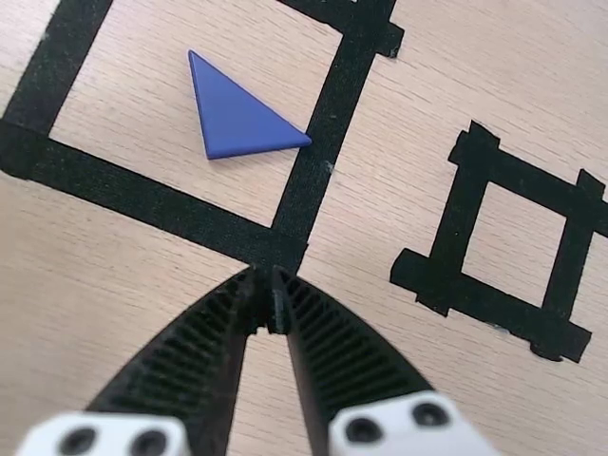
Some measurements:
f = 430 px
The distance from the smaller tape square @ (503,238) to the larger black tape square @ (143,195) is 18 cm.
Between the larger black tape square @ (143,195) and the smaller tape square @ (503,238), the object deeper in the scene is the smaller tape square.
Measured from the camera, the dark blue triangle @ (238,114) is 19 cm away.
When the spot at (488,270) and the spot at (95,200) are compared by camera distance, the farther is the spot at (488,270).
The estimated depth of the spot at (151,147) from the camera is 19 cm.
